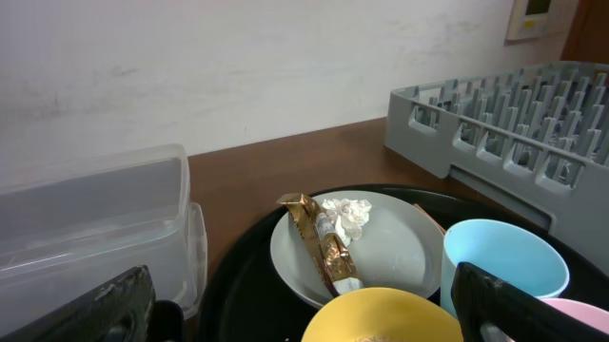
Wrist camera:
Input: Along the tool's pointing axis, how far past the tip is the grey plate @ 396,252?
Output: ~0.197 m
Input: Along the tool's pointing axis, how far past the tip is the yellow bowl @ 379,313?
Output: ~0.089 m
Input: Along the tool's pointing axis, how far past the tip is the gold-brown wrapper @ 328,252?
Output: ~0.167 m
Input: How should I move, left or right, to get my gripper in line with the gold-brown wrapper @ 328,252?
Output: right
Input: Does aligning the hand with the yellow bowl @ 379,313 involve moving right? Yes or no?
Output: yes
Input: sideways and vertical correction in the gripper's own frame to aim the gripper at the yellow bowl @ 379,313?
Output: right 0.056 m / down 0.124 m
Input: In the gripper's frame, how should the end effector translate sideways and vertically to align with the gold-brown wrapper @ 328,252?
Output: right 0.024 m / down 0.132 m
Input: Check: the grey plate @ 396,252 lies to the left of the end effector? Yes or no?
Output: no
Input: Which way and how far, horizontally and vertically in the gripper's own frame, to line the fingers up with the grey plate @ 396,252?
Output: right 0.101 m / down 0.158 m
